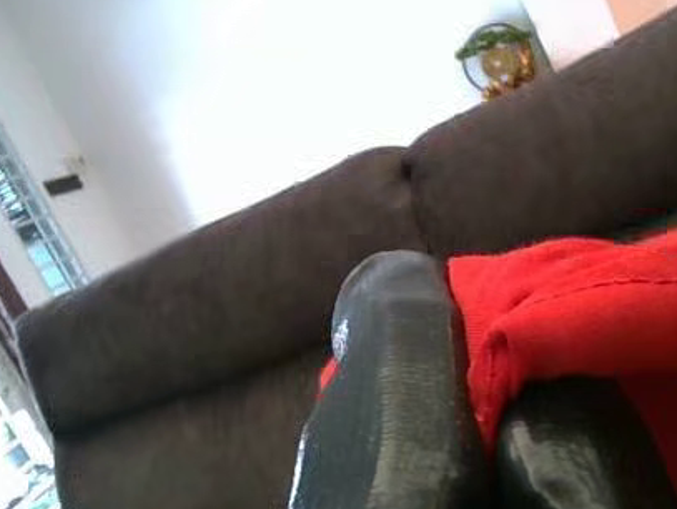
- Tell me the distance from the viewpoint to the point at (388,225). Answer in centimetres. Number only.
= 85.6
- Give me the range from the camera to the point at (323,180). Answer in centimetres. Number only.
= 89.8
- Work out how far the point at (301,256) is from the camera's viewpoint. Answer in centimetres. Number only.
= 87.4
